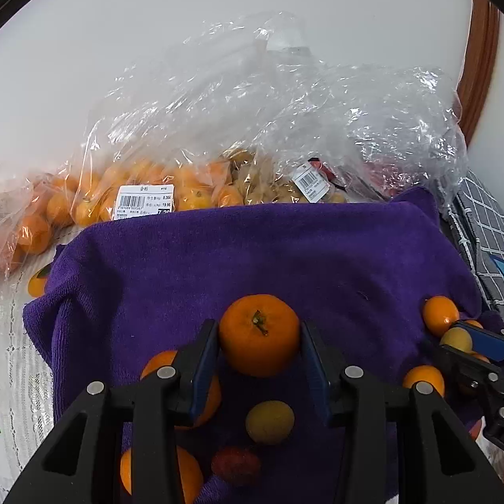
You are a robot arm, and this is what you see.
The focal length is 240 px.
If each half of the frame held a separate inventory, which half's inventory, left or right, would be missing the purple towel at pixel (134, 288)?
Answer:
right
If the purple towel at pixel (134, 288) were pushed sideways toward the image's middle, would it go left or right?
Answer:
right
